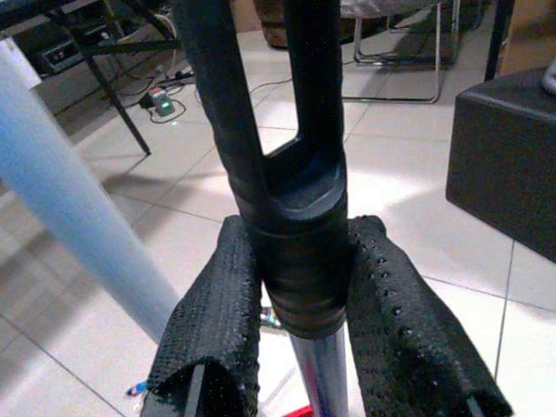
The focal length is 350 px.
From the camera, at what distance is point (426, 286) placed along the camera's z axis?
6.7 centimetres

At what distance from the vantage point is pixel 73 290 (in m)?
1.008

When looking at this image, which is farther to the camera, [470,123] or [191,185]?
[191,185]

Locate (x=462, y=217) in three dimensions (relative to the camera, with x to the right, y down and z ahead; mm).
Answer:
(446, 29, 865)

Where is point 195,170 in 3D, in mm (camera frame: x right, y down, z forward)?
(-322, -132, 1319)

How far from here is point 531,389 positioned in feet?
1.933

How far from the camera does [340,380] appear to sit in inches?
5.50

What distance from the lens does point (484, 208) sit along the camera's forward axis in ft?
2.692

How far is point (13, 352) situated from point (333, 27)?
1160 mm

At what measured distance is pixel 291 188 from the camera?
0.071 meters

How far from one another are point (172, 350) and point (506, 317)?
79.0 centimetres

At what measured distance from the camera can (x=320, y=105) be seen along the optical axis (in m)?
0.067

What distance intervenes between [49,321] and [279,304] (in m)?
1.091

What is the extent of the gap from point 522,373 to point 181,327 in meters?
0.747

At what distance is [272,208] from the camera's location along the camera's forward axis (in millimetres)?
69

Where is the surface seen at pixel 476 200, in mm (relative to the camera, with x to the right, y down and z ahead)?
(461, -14, 830)

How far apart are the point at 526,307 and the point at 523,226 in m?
0.176

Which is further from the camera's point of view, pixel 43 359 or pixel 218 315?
pixel 43 359

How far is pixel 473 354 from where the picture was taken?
0.189 ft

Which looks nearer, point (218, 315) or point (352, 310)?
point (218, 315)

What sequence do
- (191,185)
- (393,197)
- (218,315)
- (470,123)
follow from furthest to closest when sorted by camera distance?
(191,185) > (393,197) > (470,123) > (218,315)

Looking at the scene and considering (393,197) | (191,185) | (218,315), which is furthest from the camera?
(191,185)

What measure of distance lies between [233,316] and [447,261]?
0.830m
